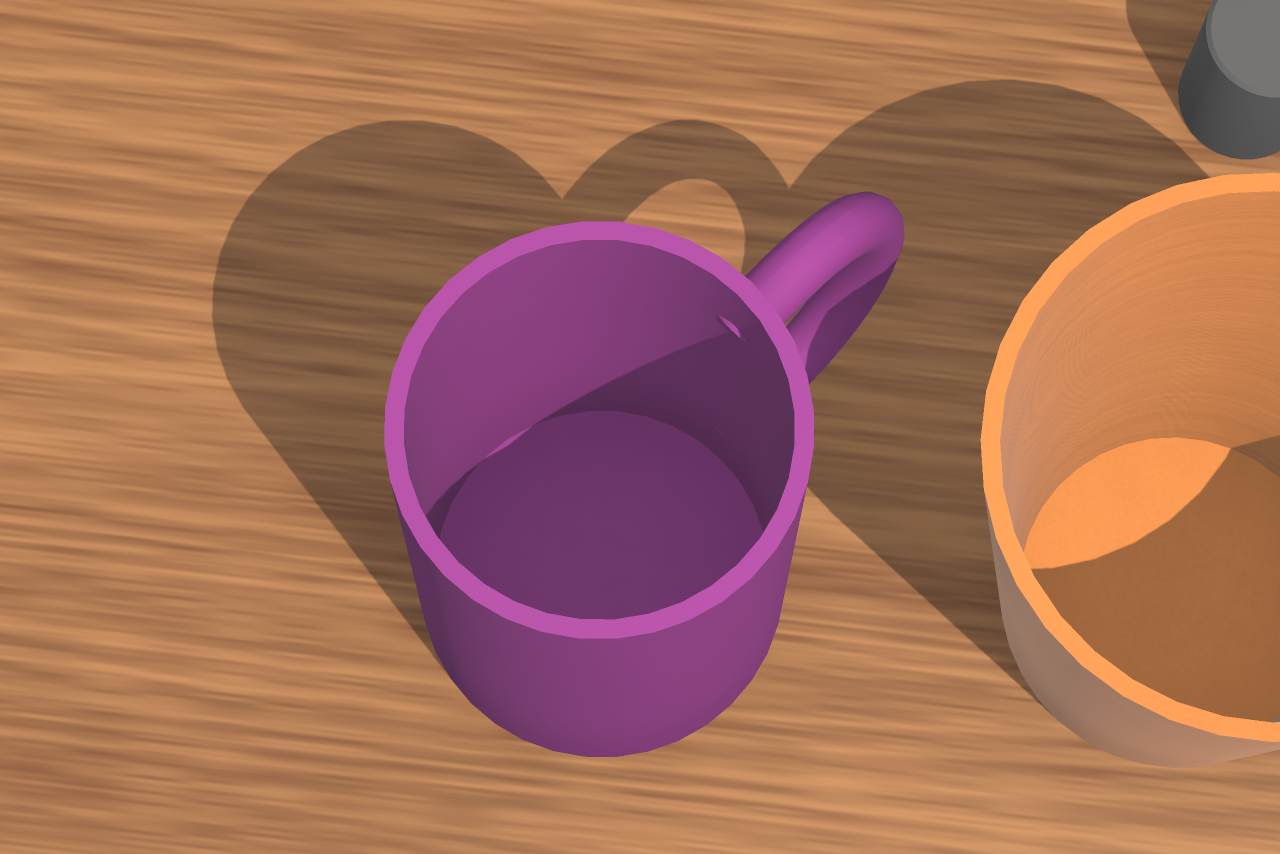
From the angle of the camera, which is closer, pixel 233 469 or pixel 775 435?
pixel 775 435

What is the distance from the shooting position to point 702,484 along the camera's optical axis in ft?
2.371

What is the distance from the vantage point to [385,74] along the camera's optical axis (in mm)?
745

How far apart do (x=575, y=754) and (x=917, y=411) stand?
0.089m

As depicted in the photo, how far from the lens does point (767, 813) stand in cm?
71.3

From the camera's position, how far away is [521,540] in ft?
2.362

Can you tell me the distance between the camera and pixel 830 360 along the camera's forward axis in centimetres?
70.2

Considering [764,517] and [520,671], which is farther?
[764,517]

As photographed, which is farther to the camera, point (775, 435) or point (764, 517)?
point (764, 517)

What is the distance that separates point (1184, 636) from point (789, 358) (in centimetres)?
13.5

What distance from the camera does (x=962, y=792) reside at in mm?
714

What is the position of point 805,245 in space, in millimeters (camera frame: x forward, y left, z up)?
(634, -26, 29)

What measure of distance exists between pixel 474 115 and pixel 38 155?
0.267 feet

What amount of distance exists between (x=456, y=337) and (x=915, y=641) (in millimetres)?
128

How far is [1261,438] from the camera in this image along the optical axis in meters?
0.715

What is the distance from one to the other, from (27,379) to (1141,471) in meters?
0.204

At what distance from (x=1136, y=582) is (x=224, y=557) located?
0.542 ft

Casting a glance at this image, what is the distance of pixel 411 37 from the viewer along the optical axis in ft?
2.451

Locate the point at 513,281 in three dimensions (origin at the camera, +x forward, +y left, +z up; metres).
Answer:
(0.630, 0.020, 0.023)

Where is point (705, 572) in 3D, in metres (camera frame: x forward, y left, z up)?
(0.719, -0.012, -0.026)

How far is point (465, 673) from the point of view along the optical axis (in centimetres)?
68.7
